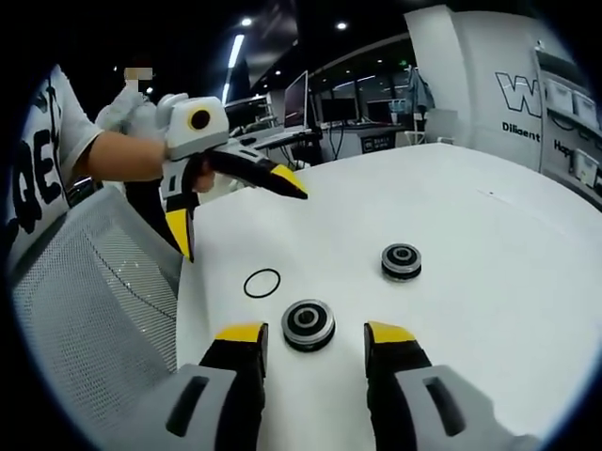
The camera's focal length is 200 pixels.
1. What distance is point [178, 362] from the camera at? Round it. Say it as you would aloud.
thirteen centimetres
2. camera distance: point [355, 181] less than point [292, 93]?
yes
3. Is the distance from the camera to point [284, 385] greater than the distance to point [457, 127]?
no
